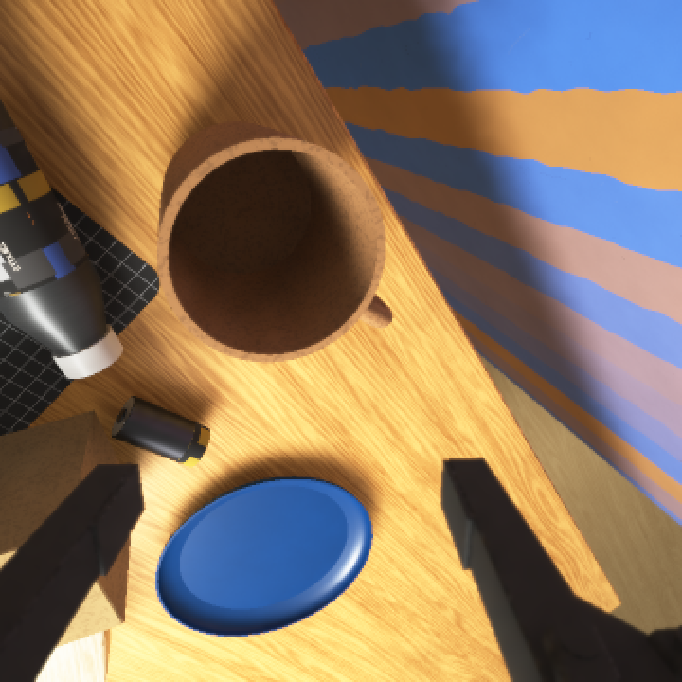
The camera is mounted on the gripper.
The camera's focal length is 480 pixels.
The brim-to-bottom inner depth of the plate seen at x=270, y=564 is 0.5 inches.
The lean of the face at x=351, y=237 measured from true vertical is 0 degrees.
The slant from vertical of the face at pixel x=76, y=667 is 90 degrees.
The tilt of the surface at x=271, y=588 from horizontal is 0 degrees.
